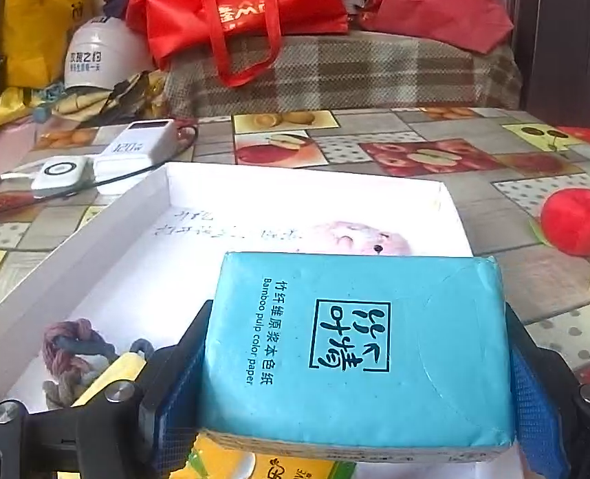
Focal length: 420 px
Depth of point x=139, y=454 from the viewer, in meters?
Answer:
0.07 meters
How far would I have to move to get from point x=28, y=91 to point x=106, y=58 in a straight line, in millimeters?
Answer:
207 millimeters
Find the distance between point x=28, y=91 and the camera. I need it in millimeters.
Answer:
754 millimeters
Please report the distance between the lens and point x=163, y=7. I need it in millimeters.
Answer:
650 millimeters
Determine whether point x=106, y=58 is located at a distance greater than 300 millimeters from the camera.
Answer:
yep
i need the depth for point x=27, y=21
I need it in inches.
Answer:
26 inches
